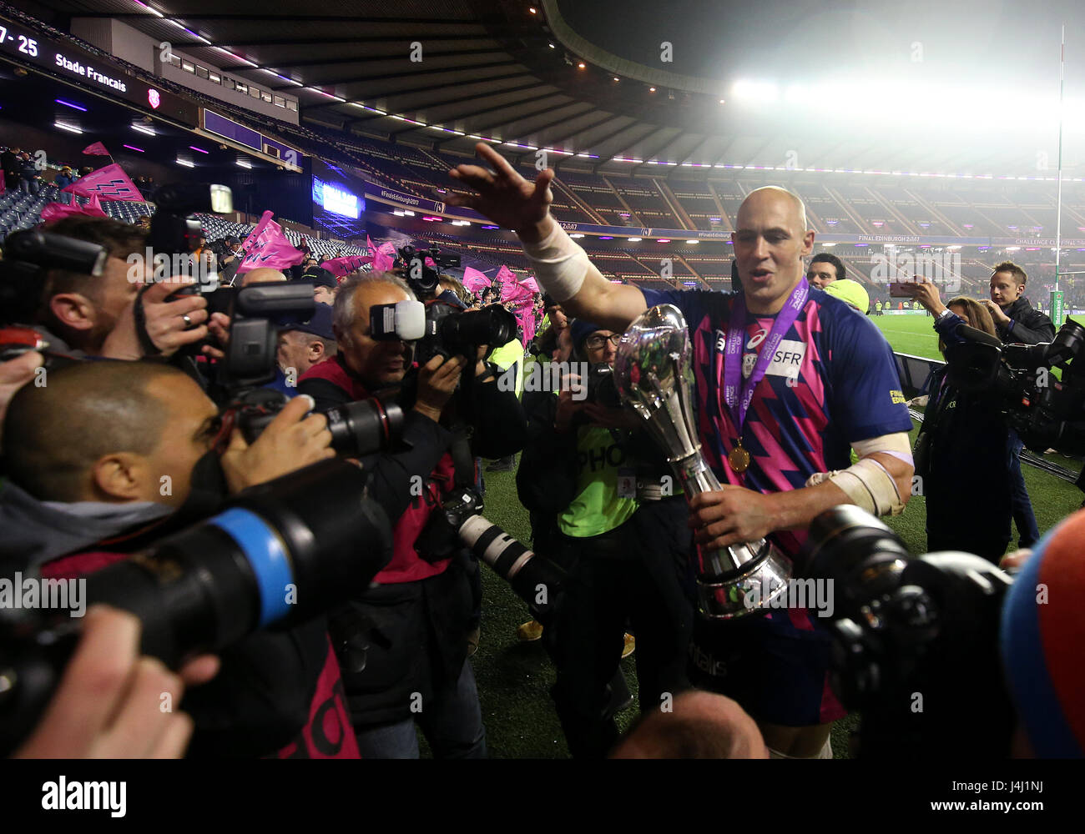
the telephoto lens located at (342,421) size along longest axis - 0.23 metres.
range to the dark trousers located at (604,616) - 1.71 metres.
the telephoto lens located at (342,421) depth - 0.94 metres.
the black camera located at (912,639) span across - 0.17 metres.
